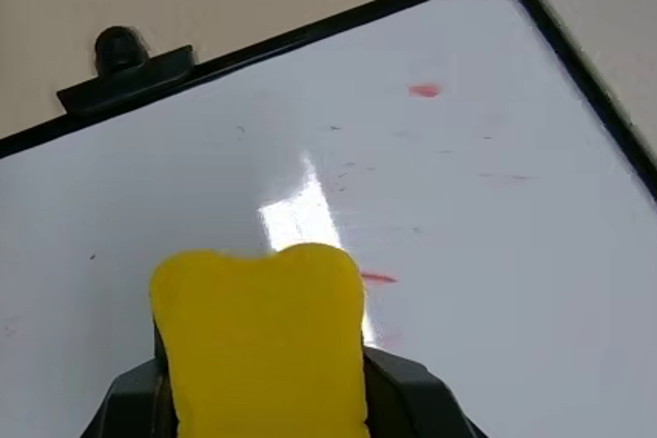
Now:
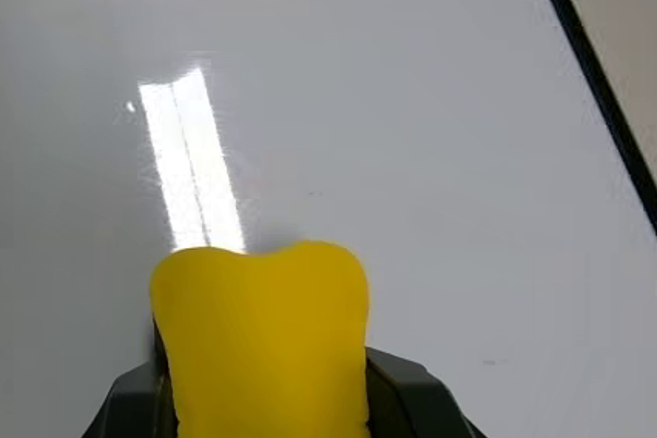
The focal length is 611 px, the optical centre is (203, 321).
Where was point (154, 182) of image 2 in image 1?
out of view
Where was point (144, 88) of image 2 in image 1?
hidden
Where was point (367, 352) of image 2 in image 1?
on the gripper
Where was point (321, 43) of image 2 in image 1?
[412, 347]
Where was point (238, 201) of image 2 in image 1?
out of view
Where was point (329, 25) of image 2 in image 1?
[419, 324]
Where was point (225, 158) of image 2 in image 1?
out of view
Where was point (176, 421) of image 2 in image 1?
on the gripper
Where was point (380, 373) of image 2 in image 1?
on the gripper
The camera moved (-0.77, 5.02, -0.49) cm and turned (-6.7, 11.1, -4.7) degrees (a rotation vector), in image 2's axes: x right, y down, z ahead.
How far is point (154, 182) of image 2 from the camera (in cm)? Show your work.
In image 1: out of view, so can't triangulate
Estimated depth ≈ 11.7 cm
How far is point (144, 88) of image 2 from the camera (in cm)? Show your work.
In image 1: hidden, so can't triangulate
Estimated depth ≈ 12.0 cm
